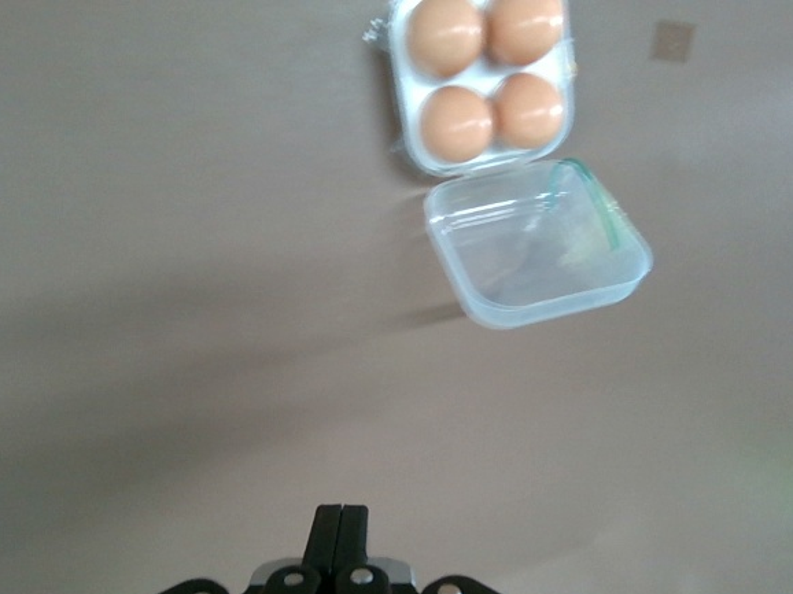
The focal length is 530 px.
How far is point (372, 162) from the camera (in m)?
0.339
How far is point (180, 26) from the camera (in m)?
0.295
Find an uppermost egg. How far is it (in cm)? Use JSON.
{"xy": [526, 28], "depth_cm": 28.5}
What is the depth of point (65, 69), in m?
0.290
